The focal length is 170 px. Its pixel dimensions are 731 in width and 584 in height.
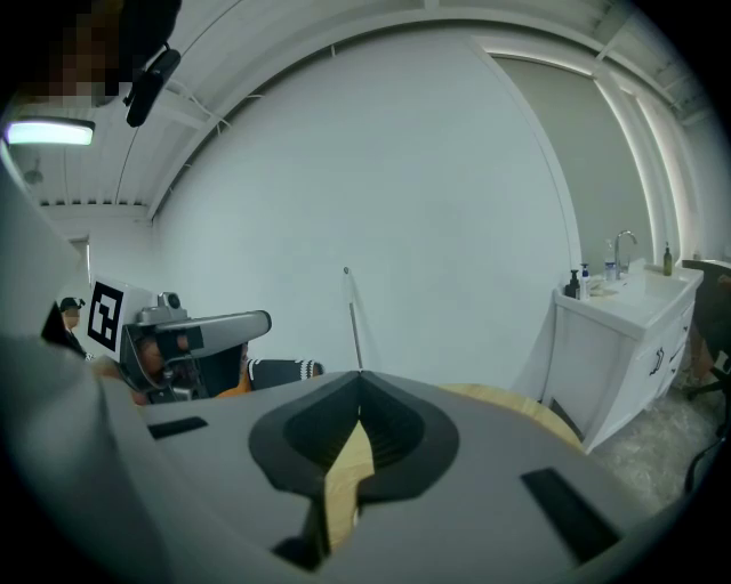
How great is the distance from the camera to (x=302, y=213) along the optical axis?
85.6 centimetres

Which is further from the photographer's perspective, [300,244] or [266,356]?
[266,356]

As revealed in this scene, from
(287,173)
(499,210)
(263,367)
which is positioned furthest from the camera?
(263,367)

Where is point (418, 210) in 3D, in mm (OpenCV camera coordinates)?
(237, -348, 712)

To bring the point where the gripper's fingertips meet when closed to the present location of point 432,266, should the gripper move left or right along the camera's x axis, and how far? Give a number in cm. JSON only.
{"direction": "right", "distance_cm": 30.7}

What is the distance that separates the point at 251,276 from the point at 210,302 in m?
0.673

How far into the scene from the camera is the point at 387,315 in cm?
83.2

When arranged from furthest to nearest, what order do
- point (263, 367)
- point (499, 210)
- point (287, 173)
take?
1. point (263, 367)
2. point (287, 173)
3. point (499, 210)

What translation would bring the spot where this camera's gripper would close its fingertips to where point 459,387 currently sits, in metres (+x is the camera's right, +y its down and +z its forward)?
(0.296, 0.249, 0.341)

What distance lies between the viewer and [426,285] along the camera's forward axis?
0.761 metres

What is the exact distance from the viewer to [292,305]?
964mm

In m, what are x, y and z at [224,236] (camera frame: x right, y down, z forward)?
(-1.047, -0.387, 1.050)

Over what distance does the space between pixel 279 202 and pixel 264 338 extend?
892 millimetres

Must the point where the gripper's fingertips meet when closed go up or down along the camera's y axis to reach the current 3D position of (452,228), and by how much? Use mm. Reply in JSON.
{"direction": "up", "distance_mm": 316}

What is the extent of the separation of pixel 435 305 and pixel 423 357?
0.930 ft

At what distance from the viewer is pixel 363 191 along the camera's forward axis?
0.758 m

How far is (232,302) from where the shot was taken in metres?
1.125

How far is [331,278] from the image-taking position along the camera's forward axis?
0.873m

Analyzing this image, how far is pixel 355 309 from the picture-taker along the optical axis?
868mm

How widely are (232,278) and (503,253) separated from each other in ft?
5.404

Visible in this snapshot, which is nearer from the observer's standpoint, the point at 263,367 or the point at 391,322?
the point at 391,322

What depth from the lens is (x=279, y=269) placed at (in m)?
0.950

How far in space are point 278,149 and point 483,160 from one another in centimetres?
113.8

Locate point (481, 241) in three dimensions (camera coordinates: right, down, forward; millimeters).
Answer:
(511, -208, 663)

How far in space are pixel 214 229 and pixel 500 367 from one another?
213.3 centimetres

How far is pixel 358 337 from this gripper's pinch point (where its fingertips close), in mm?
810

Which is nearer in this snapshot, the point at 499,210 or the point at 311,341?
the point at 499,210
